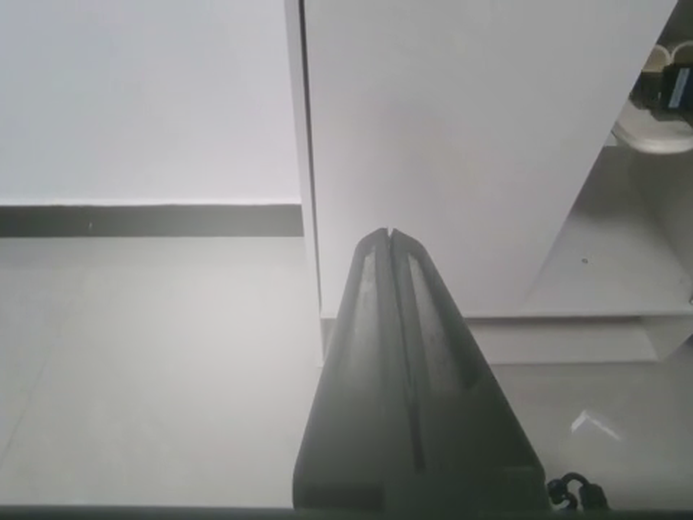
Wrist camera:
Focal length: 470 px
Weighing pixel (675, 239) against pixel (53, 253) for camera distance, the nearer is pixel (675, 239).
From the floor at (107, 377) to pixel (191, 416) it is 12.6 cm.
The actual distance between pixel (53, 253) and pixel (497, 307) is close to 63.5 cm.
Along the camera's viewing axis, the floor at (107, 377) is 59.4 cm out.
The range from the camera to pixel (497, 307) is 50.7 cm.
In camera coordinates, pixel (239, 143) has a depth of 61.6 cm.
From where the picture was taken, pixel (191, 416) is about 56.5 cm away.
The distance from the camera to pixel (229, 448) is 54.4 cm.
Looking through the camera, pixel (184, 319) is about 64.1 cm away.
